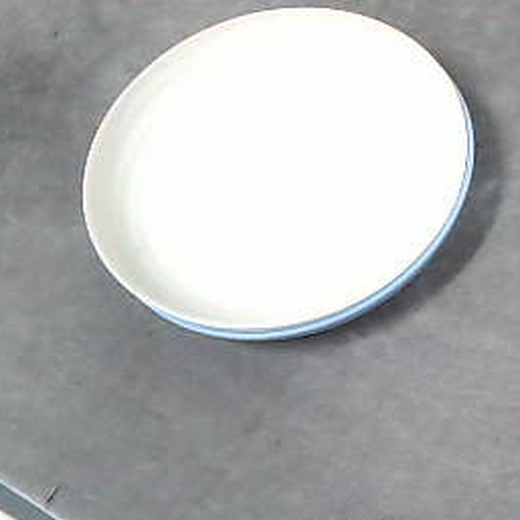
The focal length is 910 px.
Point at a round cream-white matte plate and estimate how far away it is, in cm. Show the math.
Location: (280, 168)
Edge pixels: (148, 302), (411, 39)
Apparent span = √((411 − 148)² + (302 − 39)²) = 372 px
Real span ≈ 19.5 cm
Distance from the camera = focal length × real span ÷ apparent span = 910 × 19.5 ÷ 372 = 47.7 cm
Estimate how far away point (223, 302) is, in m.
0.455
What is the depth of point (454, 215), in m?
0.436
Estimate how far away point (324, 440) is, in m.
0.426
